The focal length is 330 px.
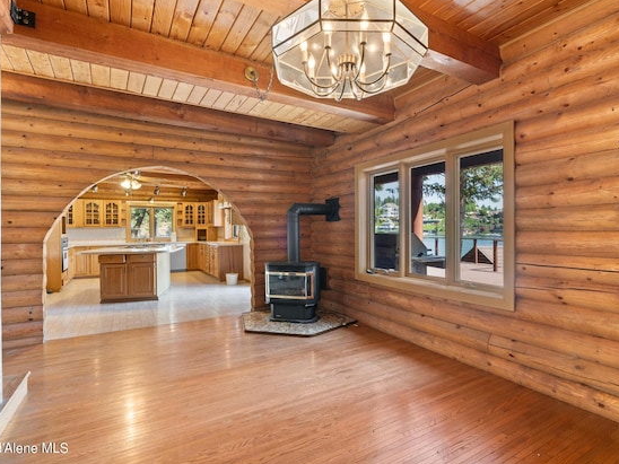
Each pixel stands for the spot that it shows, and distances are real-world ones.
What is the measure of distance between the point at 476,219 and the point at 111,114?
4631 mm

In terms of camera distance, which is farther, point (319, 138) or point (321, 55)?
point (319, 138)

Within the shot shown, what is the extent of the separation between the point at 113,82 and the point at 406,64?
290 cm

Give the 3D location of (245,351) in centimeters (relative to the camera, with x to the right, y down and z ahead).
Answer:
(-71, 134, 367)

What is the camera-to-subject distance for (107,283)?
6.17 metres

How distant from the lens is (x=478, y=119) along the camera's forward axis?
10.4ft

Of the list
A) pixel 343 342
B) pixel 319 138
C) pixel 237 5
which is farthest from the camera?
pixel 319 138

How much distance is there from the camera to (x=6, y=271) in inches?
154

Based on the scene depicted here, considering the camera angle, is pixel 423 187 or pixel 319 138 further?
pixel 319 138

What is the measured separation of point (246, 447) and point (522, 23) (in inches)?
147

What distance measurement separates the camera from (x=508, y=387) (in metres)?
2.76

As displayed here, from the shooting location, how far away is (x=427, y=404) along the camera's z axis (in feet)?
8.28

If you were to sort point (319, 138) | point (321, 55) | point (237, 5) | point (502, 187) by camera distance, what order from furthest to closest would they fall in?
point (319, 138)
point (502, 187)
point (237, 5)
point (321, 55)

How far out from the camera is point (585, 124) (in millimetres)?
2384

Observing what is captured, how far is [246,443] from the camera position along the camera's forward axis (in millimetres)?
2115

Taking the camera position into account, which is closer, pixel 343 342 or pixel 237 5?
pixel 237 5

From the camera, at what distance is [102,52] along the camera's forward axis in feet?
8.43

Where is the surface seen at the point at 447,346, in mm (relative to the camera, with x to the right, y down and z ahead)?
(1471, 1209, 3450)

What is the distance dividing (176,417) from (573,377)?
3004 millimetres

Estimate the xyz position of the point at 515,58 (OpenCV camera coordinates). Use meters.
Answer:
(1.81, -1.53, 2.81)

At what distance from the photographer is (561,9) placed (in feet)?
7.92

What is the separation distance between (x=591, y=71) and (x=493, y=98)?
75 centimetres

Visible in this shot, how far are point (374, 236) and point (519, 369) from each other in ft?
7.93
